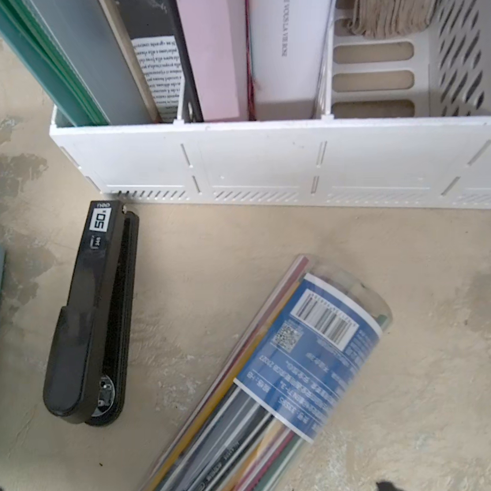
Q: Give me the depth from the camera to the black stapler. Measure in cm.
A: 24.2 centimeters
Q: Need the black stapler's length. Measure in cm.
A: 14.4 centimeters
